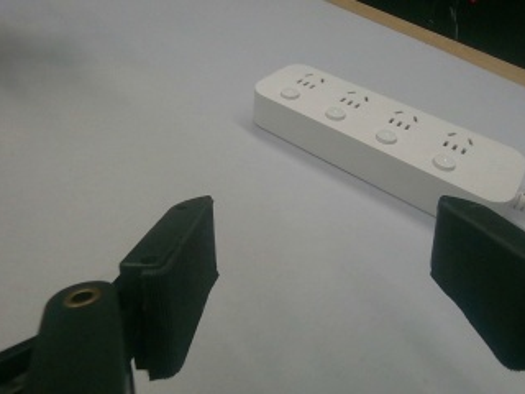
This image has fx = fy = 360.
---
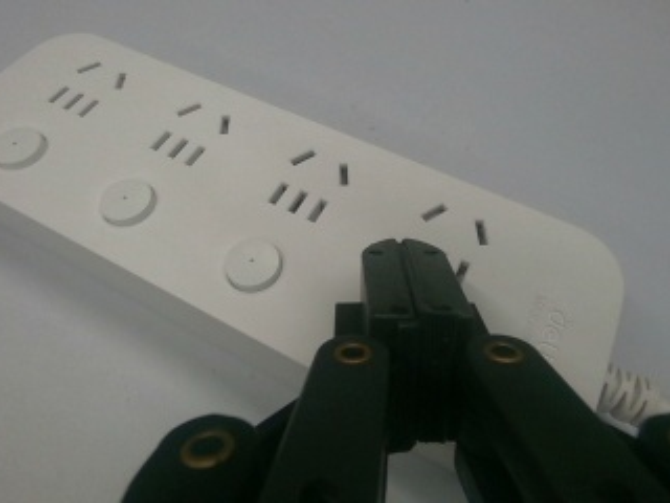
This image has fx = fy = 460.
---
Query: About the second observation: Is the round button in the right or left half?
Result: left
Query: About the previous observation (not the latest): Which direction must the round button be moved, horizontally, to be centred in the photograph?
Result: left
